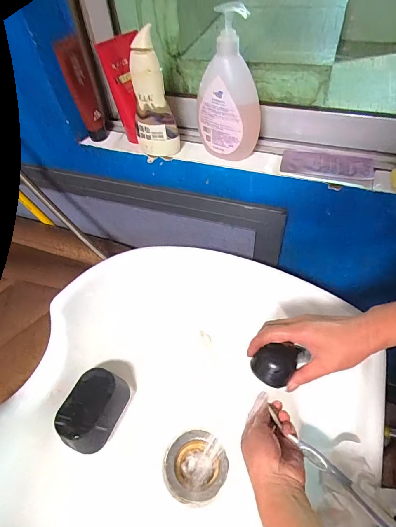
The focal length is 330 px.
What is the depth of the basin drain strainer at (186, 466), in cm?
57.7
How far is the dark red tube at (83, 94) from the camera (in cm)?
56.3
